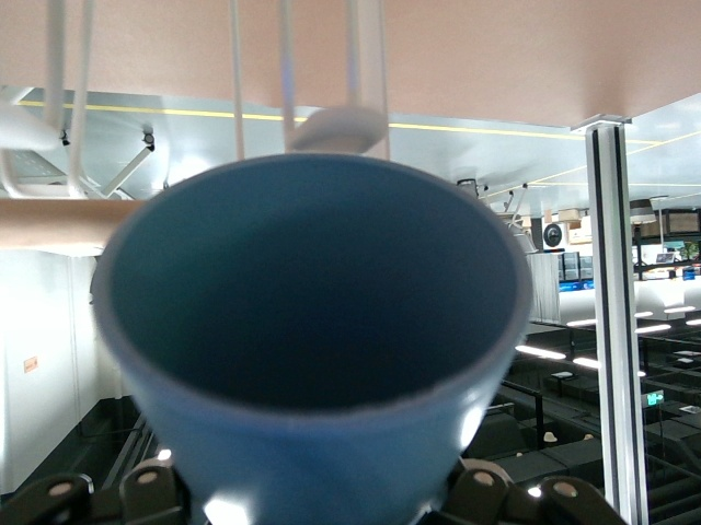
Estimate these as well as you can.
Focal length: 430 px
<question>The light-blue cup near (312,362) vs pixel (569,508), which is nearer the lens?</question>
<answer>Pixel (569,508) is closest.</answer>
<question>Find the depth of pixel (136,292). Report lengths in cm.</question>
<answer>10.5 centimetres.</answer>
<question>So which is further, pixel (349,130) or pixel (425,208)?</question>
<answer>Pixel (349,130), by depth.</answer>
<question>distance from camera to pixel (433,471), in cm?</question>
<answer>I'd say 10.1 centimetres.</answer>
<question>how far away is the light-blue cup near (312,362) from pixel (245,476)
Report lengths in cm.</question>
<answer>8.1 centimetres</answer>
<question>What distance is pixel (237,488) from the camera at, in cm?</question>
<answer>The camera is 9.3 centimetres from pixel (237,488).</answer>
